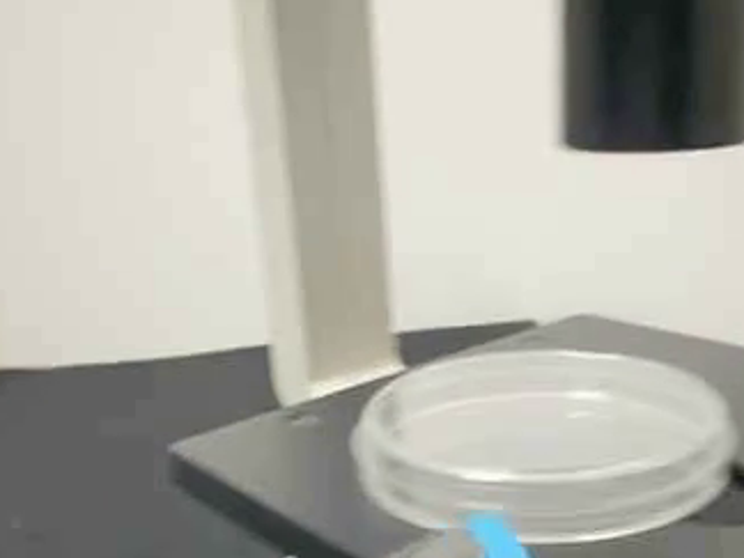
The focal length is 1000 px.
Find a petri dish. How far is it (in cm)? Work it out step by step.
Pixel: (586, 446)
Edge pixels: (352, 446), (735, 446)
Apparent size = 735 − 352 = 383 px
True size ≈ 9.1 cm
Distance from the camera = focal length × true size ÷ apparent size = 1000 × 9.1 ÷ 383 = 23.8 cm
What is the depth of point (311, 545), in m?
0.220
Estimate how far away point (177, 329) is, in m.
0.862
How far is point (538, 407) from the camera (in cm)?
26.2
